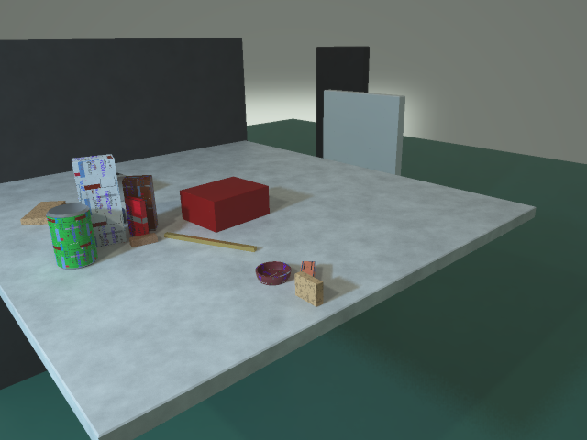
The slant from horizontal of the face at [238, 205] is 90°.
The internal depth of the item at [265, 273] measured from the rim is 0.5 inches.
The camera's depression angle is 21°.
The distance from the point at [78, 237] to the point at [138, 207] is 6.2 inches.
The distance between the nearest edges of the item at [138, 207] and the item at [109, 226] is 0.5 inches.
